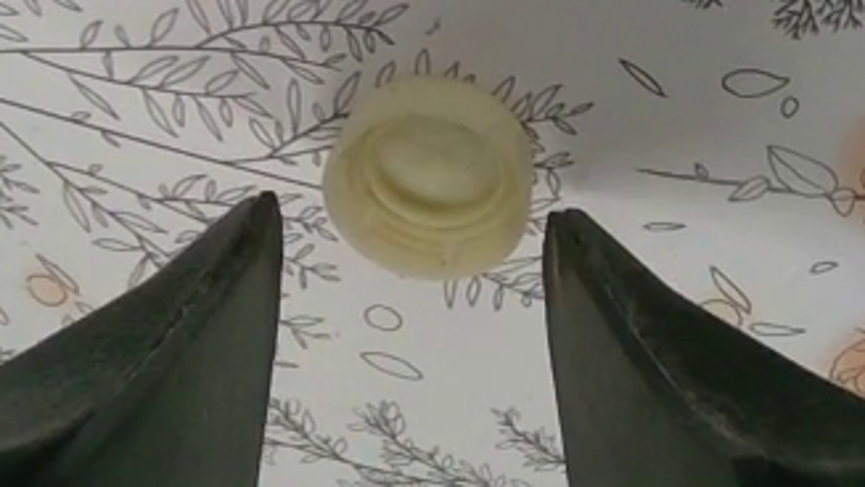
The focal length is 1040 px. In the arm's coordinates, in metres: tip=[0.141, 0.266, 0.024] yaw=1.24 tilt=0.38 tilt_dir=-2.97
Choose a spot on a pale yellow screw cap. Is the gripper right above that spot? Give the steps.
Pale yellow screw cap: at (424, 165)
Going straight down, the gripper lands at: (416, 209)
Gap right in the picture ≈ 0.000 m
Gap up in the picture ≈ 0.005 m
Picture right, in the arm's axes = (cos(yaw), sin(yaw)) = (cos(1.24), sin(1.24)) = (0.325, 0.946)
Picture up, in the arm's axes = (-sin(yaw), cos(yaw)) = (-0.946, 0.325)
Move = gap right × picture right + gap up × picture up = 0.000 × (0.325, 0.946) + 0.005 × (-0.946, 0.325) = (-0.005, 0.002) m
New position = tip + move = (0.141, 0.266) + (-0.005, 0.002) = (0.136, 0.268) m
Distance to move = √((-0.005)² + 0.002²) = 0.005 m
Lined up (within 0.02 m)? 0.005 < 0.02, so yes
